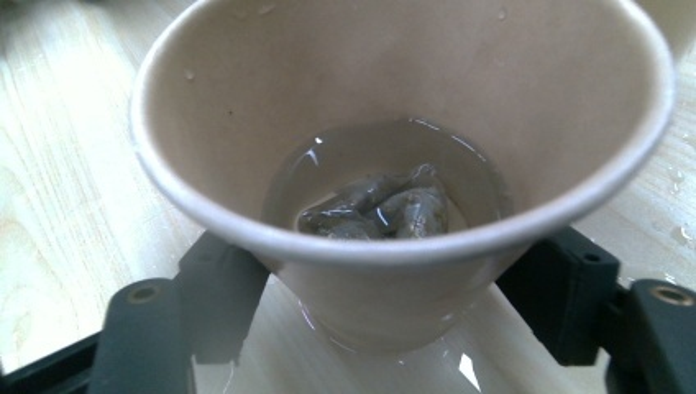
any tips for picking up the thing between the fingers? squeeze it gently and keep it upright so it doesn't crumple or spill.
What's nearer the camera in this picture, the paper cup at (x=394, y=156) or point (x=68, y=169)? the paper cup at (x=394, y=156)
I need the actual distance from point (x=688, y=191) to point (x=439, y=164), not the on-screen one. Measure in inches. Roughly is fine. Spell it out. four inches
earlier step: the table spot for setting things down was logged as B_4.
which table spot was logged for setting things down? the spot logged was B_4.
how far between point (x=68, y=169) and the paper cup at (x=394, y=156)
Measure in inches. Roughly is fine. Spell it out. six inches
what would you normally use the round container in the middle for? holding drinks
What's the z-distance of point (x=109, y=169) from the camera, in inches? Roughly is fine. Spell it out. six inches
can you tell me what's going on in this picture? a beige paper cup with some clear liquid and a dark, soggy bag-like lump in it sits on a wet, light wooden surface between two black gripper fingers.
